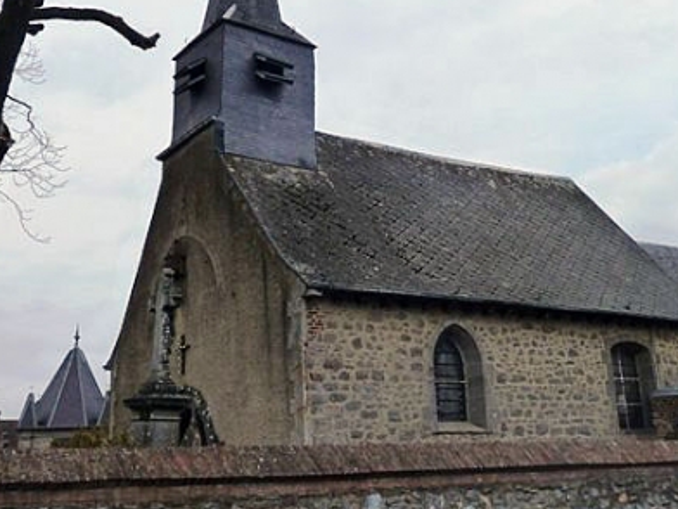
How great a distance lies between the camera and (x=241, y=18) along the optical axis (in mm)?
17166

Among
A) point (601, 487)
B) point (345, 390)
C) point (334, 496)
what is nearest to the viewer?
point (334, 496)

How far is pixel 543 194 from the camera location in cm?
2112

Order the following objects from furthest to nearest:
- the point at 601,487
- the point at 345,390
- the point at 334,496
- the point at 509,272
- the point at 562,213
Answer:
the point at 562,213 > the point at 509,272 > the point at 345,390 > the point at 601,487 > the point at 334,496

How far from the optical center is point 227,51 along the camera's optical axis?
55.1 ft

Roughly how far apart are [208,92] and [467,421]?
8.04m

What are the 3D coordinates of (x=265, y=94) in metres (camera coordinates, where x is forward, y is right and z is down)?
(17.16, -1.45, -3.19)

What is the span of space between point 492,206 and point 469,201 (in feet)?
2.05

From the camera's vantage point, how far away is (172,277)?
1710 centimetres

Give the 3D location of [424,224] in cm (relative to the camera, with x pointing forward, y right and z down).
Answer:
(1713, 171, -60)

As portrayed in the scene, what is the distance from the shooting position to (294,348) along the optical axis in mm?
13486

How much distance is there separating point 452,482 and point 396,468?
24.0 inches

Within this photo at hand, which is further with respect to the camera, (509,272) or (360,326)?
(509,272)

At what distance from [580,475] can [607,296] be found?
9.82 metres

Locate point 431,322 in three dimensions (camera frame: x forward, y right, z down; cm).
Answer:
(1474, 159, 115)

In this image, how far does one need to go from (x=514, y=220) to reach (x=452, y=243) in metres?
2.83

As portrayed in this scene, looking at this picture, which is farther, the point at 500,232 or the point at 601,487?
the point at 500,232

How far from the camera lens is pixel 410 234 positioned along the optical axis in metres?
16.5

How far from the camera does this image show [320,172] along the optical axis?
17.3m

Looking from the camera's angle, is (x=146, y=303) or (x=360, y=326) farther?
(x=146, y=303)

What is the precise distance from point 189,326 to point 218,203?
2456 millimetres

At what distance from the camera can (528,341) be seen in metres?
15.8

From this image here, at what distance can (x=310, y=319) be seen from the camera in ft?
44.4
